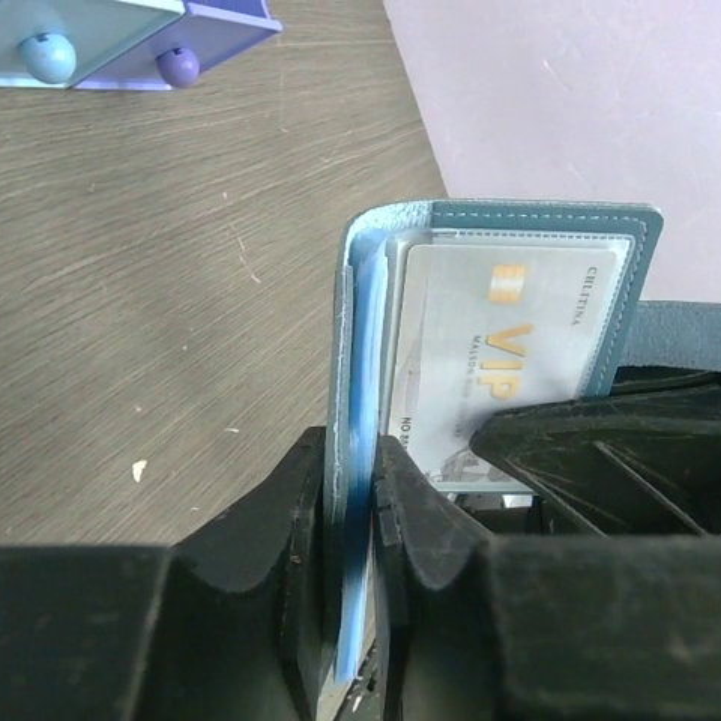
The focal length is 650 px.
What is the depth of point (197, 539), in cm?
8.2
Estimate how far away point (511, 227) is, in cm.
15.7
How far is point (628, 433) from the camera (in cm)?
18.9
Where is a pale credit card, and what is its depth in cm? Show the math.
Position in the image: (506, 304)
Endpoints: (394, 347), (592, 371)
Span in pixels = √((592 - 394)² + (371 - 347)²) = 199 px
Physical span ≈ 5.7 cm
Depth = focal length × physical span / span in pixels = 650 × 5.7 / 199 = 18.6 cm
